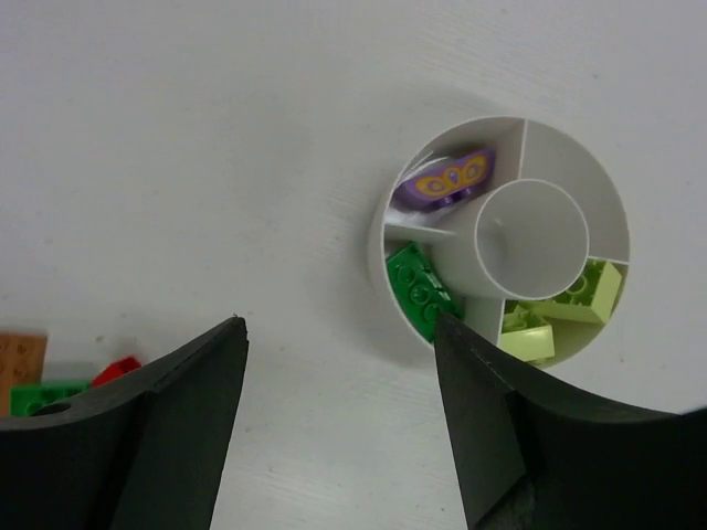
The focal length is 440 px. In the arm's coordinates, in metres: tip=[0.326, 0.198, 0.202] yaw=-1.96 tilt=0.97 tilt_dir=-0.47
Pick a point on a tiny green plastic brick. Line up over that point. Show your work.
Tiny green plastic brick: at (421, 293)
Where the gripper would land: (324, 316)
Error right in the picture ≈ 0.063 m
Error up in the picture ≈ 0.015 m
Picture right, in the arm's axes = (cos(yaw), sin(yaw)) = (cos(-1.96), sin(-1.96)) = (-0.379, -0.925)
Picture up, in the arm's axes = (-sin(yaw), cos(yaw)) = (0.925, -0.379)
Move = error right * picture right + error up * picture up = 0.063 * (-0.379, -0.925) + 0.015 * (0.925, -0.379) = (-0.010, -0.064) m
Goal = tip + move = (0.326, 0.198) + (-0.010, -0.064) = (0.316, 0.134) m
Length of the move = sqrt((-0.010)^2 + (-0.064)^2) = 0.065 m
Lined up to begin with (within 0.02 m)? 0.065 >= 0.02, so no
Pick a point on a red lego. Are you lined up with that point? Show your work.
Red lego: at (116, 367)
Where the gripper would land: (324, 316)
Error right in the picture ≈ -0.136 m
Error up in the picture ≈ -0.031 m
Picture right, in the arm's axes = (cos(yaw), sin(yaw)) = (cos(-1.96), sin(-1.96)) = (-0.379, -0.925)
Picture up, in the arm's axes = (-sin(yaw), cos(yaw)) = (0.925, -0.379)
Move = error right * picture right + error up * picture up = -0.136 * (-0.379, -0.925) + (-0.031) * (0.925, -0.379) = (0.023, 0.138) m
Goal = tip + move = (0.326, 0.198) + (0.023, 0.138) = (0.349, 0.336) m
Length of the move = sqrt(0.023^2 + 0.138^2) = 0.140 m
Lined up (within 0.02 m)? 0.140 >= 0.02, so no
